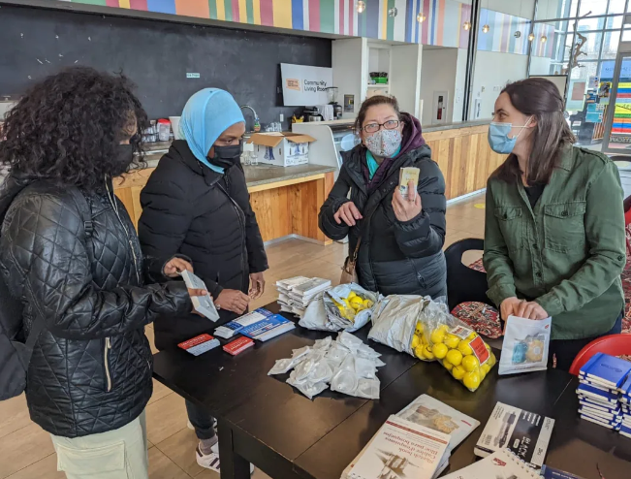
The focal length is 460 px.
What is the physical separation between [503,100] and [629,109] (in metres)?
9.76

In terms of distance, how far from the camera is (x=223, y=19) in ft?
14.0

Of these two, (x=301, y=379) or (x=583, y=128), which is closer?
(x=301, y=379)

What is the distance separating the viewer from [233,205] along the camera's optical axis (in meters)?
1.85

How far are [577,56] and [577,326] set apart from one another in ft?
33.0

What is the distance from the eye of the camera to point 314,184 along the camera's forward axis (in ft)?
16.0

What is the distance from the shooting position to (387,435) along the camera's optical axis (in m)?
1.08

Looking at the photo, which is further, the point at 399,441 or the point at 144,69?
the point at 144,69

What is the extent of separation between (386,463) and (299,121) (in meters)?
4.99

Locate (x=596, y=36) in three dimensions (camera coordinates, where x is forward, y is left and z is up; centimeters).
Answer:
(932, -568, 411)

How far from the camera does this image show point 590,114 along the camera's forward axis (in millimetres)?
9772

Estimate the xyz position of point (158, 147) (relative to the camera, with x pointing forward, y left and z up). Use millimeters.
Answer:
(4211, 1443, 842)

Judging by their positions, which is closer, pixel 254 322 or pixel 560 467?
pixel 560 467

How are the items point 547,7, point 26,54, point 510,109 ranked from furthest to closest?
point 547,7
point 26,54
point 510,109

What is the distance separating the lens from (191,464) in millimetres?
2056

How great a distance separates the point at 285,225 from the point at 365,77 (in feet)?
7.32

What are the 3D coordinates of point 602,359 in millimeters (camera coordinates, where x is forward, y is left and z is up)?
(1256, -778, -325)

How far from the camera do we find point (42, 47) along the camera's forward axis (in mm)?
3599

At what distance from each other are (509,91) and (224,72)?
3860 millimetres

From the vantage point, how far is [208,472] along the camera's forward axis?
2014mm

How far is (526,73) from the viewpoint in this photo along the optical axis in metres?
9.57

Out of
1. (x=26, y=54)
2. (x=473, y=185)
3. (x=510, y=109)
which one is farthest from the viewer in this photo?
(x=473, y=185)

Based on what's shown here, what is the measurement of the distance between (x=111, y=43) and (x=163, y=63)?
1.65 feet
